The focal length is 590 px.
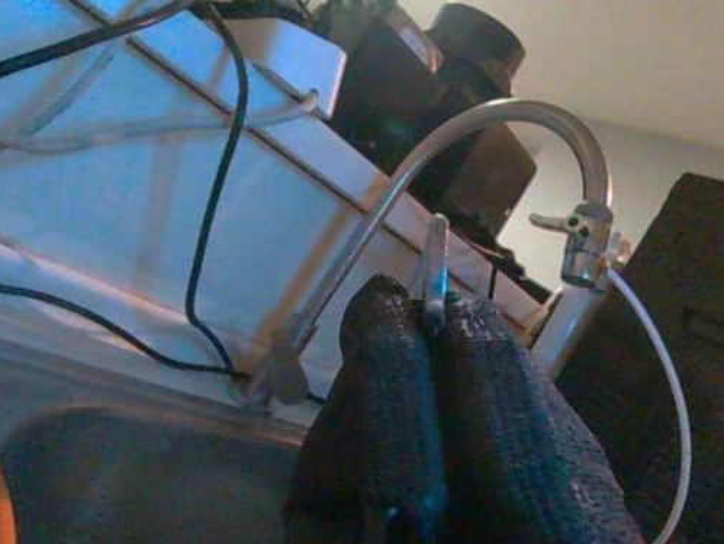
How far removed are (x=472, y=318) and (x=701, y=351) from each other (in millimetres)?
594

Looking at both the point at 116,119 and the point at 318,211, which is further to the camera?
the point at 318,211

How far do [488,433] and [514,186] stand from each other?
0.719 m

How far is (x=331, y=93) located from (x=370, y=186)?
0.339 ft

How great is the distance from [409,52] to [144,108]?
1.115 ft

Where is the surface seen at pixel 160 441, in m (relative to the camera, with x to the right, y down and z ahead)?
(-0.136, 0.115, 0.400)

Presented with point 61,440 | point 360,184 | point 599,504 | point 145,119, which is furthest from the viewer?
point 360,184

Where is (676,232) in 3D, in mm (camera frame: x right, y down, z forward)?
(344, -43, 631)

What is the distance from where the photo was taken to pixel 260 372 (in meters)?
0.497

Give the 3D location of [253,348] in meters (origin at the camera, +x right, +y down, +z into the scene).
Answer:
(-0.096, 0.069, 0.529)

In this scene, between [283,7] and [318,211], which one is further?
[318,211]

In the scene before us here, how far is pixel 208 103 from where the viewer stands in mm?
433

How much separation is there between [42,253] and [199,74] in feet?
0.532

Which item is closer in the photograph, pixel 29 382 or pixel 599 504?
pixel 599 504

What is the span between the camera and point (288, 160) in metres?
0.486

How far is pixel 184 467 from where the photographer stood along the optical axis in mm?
421

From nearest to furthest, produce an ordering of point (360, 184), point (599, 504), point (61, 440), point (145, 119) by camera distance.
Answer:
point (599, 504) → point (61, 440) → point (145, 119) → point (360, 184)

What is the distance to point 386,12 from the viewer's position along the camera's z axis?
0.631 metres

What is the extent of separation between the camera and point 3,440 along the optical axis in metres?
0.293

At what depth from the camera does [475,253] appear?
63.7 centimetres

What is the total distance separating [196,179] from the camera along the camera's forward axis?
453 mm

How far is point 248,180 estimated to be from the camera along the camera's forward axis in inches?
18.70

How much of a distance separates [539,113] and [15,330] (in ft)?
1.297
